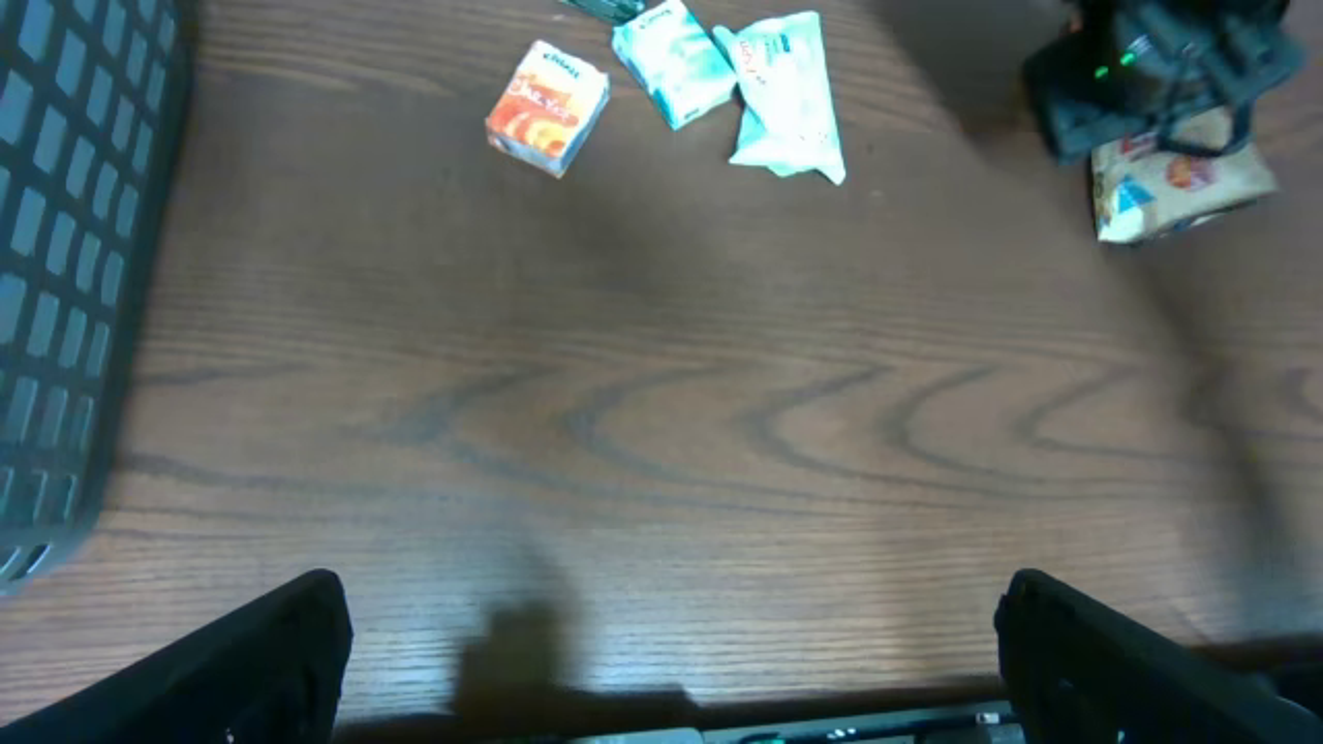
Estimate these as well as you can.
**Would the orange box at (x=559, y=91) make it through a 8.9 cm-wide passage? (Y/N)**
Y

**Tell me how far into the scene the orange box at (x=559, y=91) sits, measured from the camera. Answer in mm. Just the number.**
421

